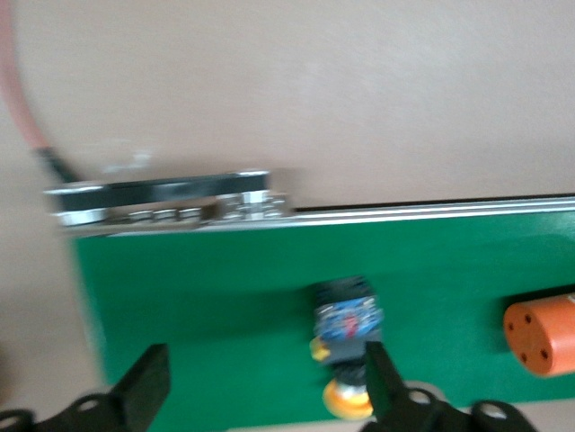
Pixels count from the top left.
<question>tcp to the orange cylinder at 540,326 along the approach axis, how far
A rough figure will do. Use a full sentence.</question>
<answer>Along the gripper's pointing direction, the orange cylinder at 540,326 lies ahead of the fingertips by 4cm.</answer>
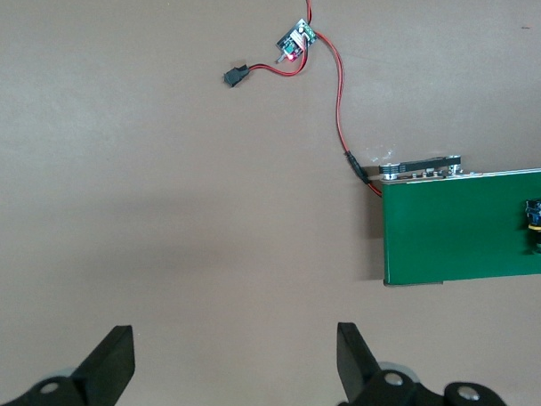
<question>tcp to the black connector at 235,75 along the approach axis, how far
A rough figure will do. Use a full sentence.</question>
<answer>Along the gripper's pointing direction, the black connector at 235,75 lies ahead of the fingertips by 36cm.</answer>
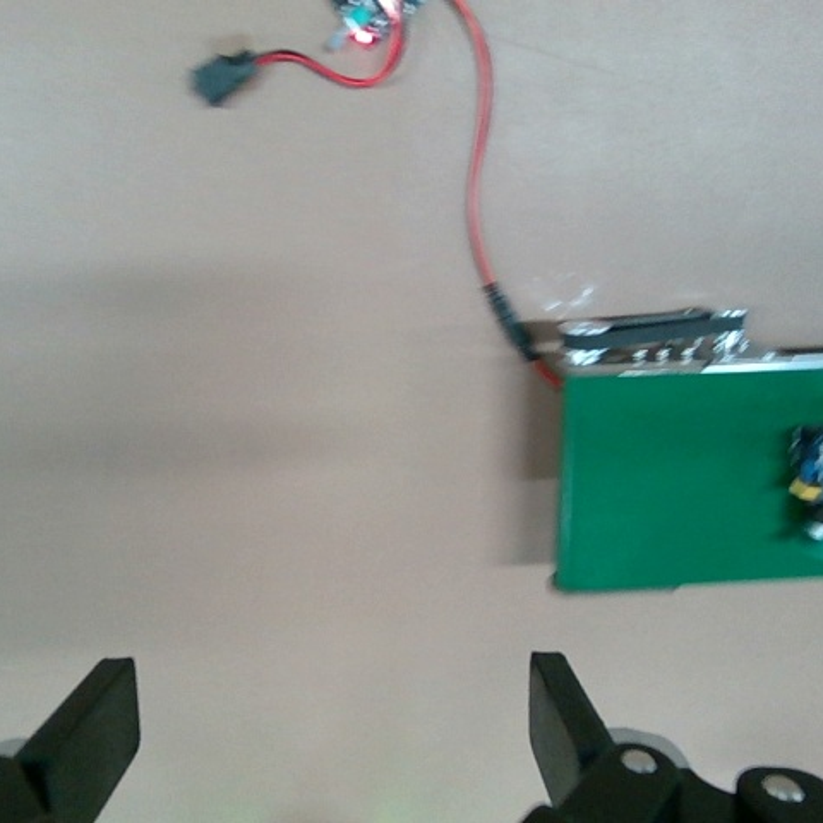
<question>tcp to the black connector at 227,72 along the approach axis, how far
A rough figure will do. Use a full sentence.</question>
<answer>Along the gripper's pointing direction, the black connector at 227,72 lies ahead of the fingertips by 24cm.</answer>
